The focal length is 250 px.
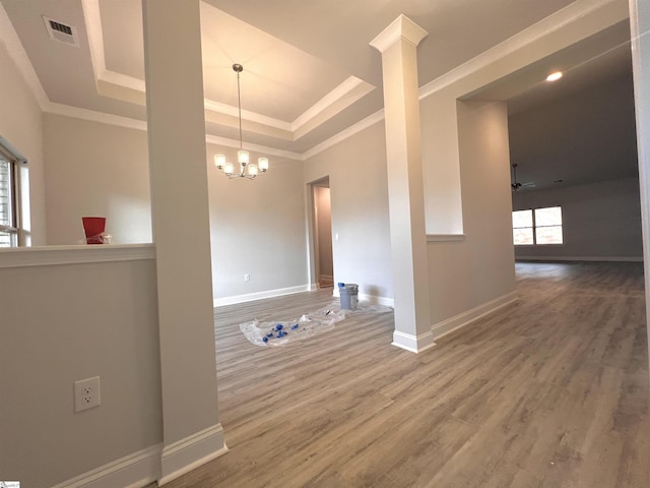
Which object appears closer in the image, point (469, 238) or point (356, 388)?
point (356, 388)

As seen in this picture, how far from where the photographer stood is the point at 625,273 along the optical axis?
18.8 feet

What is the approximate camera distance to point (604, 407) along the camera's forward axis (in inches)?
56.4

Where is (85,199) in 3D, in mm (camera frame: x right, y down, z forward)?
(-3118, -576, 3307)

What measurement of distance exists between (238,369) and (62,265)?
1473mm

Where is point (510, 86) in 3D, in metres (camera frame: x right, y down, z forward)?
(2.07, -1.76, 2.84)

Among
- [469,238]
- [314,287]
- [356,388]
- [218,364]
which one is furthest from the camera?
[314,287]

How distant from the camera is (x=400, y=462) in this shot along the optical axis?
1146 mm

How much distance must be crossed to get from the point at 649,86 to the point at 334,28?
7.66 ft

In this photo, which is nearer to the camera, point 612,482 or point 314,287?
point 612,482

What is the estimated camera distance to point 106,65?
287cm

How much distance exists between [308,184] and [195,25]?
166 inches

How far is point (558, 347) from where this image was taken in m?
2.20

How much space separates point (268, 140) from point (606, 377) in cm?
491

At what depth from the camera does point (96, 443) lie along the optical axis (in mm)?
1034

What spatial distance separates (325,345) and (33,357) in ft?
6.44

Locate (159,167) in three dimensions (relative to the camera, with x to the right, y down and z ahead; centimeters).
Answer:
(-74, -34, 113)

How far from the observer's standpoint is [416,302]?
2.31 meters

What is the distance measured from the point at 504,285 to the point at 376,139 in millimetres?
2822

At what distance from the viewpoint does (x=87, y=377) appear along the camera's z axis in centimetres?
102

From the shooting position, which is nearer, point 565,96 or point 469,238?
point 469,238

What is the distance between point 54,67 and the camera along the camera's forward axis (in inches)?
98.5

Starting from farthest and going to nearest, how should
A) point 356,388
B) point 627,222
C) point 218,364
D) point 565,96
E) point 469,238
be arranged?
point 627,222 > point 565,96 > point 469,238 > point 218,364 > point 356,388
